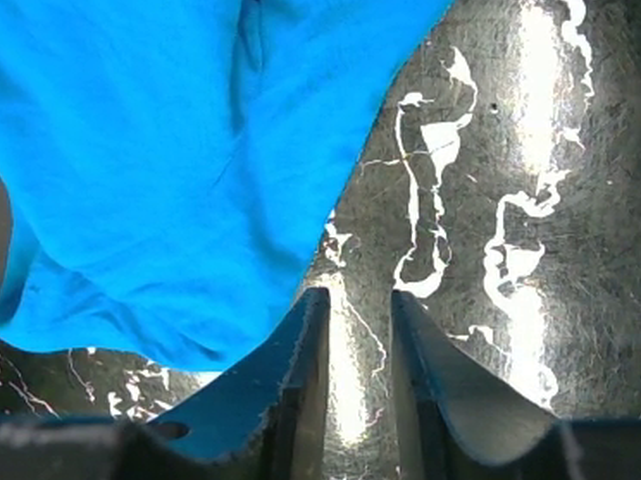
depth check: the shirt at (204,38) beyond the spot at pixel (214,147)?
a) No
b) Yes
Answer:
a
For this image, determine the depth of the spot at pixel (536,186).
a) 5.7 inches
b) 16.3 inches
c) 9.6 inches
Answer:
c
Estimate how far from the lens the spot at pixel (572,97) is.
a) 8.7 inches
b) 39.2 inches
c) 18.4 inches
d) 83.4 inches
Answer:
a
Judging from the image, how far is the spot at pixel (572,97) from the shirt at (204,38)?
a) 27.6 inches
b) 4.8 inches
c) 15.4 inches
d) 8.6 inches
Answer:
b
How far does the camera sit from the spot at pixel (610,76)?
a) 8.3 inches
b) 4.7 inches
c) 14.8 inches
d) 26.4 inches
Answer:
a
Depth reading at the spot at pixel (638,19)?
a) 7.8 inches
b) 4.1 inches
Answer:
a
